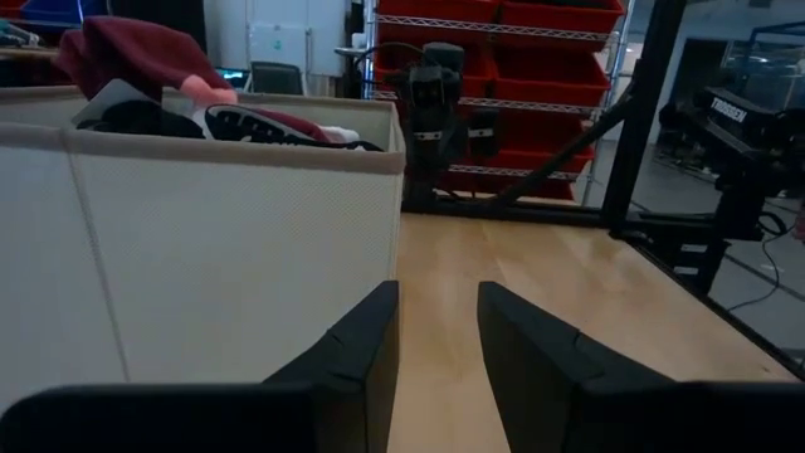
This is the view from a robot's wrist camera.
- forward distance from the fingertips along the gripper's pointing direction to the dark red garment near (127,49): 0.186 m.
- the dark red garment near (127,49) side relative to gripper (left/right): Left.
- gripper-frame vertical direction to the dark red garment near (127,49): Up.
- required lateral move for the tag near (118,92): Left.
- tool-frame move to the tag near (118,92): 0.208 m left / 0.050 m up / 0.196 m forward.
